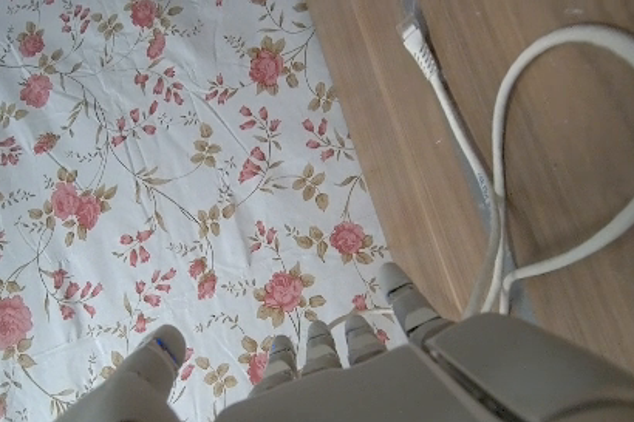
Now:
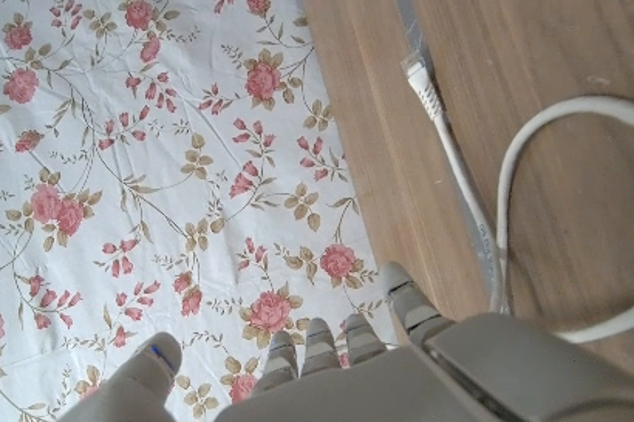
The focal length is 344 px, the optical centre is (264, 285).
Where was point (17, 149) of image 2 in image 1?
[36, 151]
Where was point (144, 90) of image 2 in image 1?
[152, 86]
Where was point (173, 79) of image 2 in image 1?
[180, 73]
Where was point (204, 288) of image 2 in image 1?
[219, 272]
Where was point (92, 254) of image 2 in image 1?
[110, 246]
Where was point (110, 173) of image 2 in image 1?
[124, 168]
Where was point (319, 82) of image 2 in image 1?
[321, 65]
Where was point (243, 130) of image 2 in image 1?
[249, 117]
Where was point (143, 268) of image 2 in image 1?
[159, 256]
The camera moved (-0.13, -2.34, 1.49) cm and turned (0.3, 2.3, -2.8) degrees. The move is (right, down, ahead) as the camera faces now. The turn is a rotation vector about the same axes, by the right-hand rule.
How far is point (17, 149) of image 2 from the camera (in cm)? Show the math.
Match in image 1: (36, 151)
Lens distortion: small, but non-square pixels can throw off triangulation
Depth by eye ≈ 57.2 cm
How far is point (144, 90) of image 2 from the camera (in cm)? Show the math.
Match in image 1: (152, 86)
Lens distortion: small, but non-square pixels can throw off triangulation
Depth by eye ≈ 56.4 cm
